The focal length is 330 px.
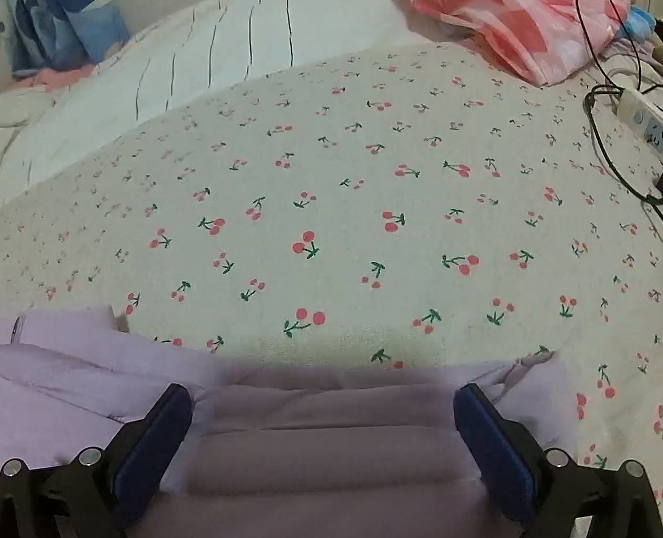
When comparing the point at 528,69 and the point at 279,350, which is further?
the point at 528,69

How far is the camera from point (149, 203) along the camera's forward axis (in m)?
0.189

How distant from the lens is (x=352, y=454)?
99 mm

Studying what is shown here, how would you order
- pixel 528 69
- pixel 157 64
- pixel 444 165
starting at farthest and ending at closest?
pixel 157 64 > pixel 528 69 > pixel 444 165

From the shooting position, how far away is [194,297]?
0.465 ft

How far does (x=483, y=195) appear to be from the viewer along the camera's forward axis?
0.155 metres

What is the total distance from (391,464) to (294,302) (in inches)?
2.91

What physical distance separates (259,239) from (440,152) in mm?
114

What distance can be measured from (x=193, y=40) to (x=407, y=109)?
0.317 meters

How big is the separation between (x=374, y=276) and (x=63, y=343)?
0.174m

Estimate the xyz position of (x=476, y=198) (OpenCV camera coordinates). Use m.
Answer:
(0.074, -0.038, 0.154)

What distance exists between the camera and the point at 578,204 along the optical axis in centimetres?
15.0

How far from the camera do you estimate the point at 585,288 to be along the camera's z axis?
0.121 metres

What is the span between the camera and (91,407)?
11.5 centimetres

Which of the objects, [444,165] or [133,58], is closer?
[444,165]

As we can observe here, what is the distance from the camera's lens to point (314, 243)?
0.148 metres

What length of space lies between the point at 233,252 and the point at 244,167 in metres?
0.065

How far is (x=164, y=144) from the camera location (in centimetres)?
23.0

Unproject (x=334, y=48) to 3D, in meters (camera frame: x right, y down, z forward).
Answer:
(0.004, -0.228, 0.280)

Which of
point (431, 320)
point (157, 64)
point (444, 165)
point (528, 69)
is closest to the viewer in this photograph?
point (431, 320)

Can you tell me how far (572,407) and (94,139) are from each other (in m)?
0.460

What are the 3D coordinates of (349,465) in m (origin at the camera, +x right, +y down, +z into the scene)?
(0.007, 0.066, 0.097)
